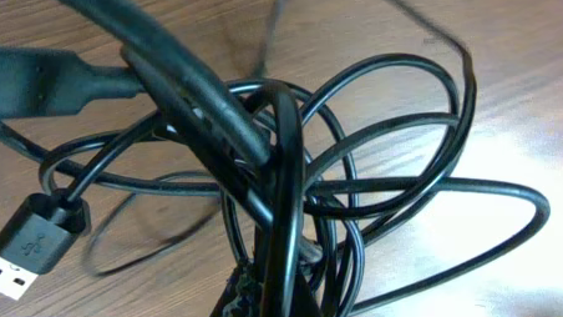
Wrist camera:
[request] How far away does pixel (358, 34) sit from the point where this was shot (meters)? Just the number.
[reply] 0.323
[request] What's the distance to pixel (353, 15) from the camera position (meters)? Just the number.
[reply] 0.319
[request] Which is at less depth: pixel (191, 236) or pixel (462, 79)?
[reply] pixel (191, 236)
[request] Relative to pixel (111, 106), how far back does pixel (414, 99) sit (meters)? Just the number.
[reply] 0.069
[request] Depth reading at pixel (512, 210) (meters)? Just the number.
[reply] 0.396
[request] Could you work out the distance between pixel (512, 210) and pixel (414, 99) (meters)? Just the number.
[reply] 0.158
